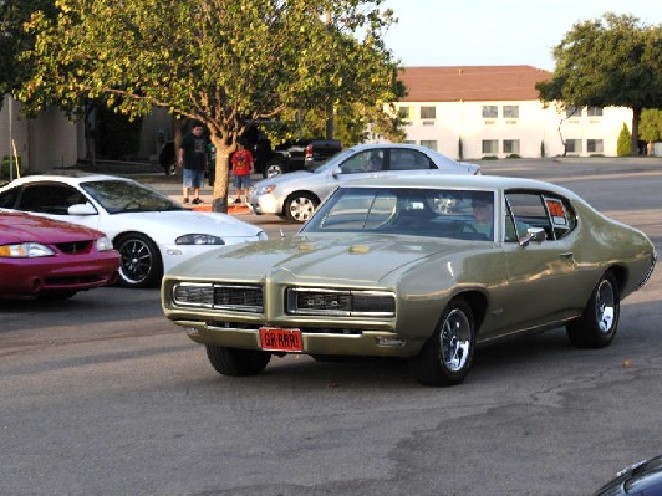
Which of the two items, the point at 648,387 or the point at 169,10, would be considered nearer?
the point at 648,387

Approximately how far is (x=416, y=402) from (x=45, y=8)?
23.8 m

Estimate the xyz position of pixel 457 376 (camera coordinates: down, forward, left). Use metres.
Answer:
(0.83, 9.33, -0.82)

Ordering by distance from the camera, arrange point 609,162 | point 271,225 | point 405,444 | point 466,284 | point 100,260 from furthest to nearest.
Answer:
point 609,162 → point 271,225 → point 100,260 → point 466,284 → point 405,444

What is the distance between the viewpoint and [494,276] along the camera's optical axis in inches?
380

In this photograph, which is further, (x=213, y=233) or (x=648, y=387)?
(x=213, y=233)

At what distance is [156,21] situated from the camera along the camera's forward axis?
27.5m

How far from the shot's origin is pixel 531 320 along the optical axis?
10196mm

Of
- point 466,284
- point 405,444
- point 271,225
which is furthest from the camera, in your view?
point 271,225

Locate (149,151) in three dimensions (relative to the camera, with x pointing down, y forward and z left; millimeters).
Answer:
(-4459, 66107, 8318)

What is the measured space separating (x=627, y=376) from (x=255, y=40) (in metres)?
18.9

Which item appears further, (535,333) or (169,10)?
(169,10)

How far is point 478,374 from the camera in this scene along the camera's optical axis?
9.90 metres

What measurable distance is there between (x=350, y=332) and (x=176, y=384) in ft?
4.69

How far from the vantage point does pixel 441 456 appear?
23.9 ft

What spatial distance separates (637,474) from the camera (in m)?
4.23

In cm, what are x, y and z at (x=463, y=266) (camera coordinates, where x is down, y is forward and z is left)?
(12, 936, -86)

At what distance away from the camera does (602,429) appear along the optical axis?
8.00 m

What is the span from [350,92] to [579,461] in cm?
2268

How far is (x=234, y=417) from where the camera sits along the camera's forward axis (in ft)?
27.6

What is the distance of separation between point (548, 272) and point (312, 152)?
32.8 m

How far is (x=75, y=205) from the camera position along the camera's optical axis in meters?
16.1

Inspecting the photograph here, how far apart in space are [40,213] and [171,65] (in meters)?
12.2
